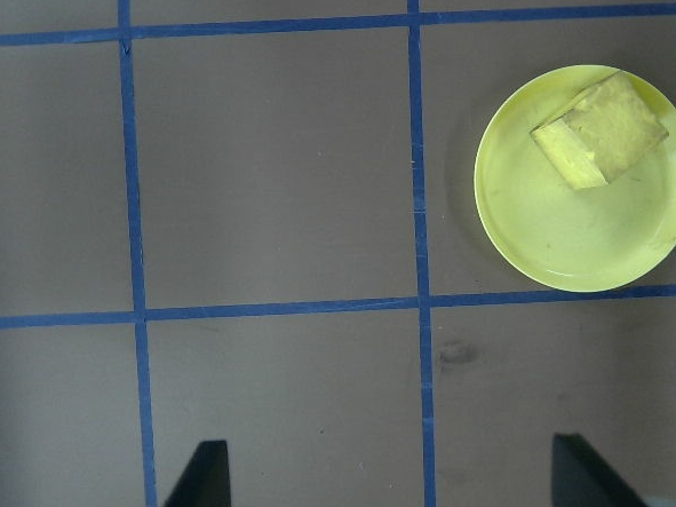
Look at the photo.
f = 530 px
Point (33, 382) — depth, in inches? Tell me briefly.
Estimated at 18.3 in.
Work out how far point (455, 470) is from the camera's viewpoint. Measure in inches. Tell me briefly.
Around 18.3 in.
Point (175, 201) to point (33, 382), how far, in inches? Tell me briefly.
Approximately 7.9 in.
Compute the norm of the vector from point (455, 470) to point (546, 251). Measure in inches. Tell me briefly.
Close to 8.2 in.
